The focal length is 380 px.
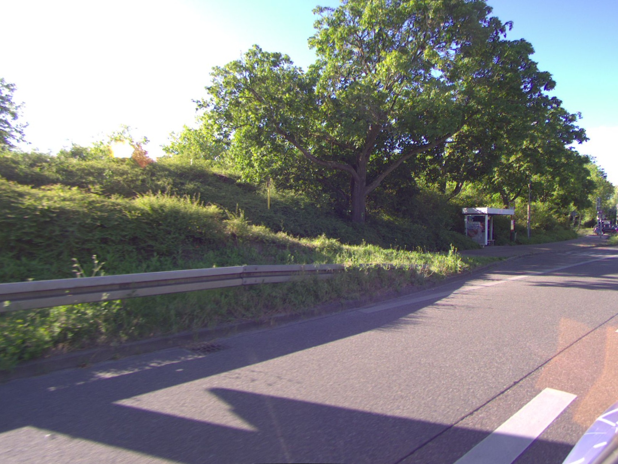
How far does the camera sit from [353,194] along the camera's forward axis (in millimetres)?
16882

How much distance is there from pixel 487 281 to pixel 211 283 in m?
8.09

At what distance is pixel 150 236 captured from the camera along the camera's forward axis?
7.29m

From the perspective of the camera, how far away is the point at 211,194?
42.6ft

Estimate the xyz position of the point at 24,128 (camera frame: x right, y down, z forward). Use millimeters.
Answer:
(-22680, -7970, 30090)

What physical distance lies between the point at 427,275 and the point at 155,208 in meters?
6.73

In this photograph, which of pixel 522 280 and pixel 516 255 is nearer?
pixel 522 280

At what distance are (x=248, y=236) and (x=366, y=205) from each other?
1181cm

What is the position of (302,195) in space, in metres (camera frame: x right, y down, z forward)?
(-0.25, -1.37, 14.86)

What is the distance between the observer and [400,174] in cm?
1884

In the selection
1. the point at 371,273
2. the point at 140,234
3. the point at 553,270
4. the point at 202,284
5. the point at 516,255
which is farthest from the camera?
the point at 516,255

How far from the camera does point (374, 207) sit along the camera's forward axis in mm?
22231

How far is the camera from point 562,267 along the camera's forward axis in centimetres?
1422

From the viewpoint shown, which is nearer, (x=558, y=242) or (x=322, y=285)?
(x=322, y=285)

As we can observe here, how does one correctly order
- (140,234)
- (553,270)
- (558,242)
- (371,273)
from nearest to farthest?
(140,234)
(371,273)
(553,270)
(558,242)

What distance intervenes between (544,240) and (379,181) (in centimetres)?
2022

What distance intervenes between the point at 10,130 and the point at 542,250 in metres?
37.8

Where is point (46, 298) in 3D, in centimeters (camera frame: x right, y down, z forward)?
(-308, 75, 445)

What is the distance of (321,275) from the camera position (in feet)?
24.8

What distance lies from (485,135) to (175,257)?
17.9 m

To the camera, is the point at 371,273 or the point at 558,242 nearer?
the point at 371,273

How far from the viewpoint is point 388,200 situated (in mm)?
18319

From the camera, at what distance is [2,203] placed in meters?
6.18
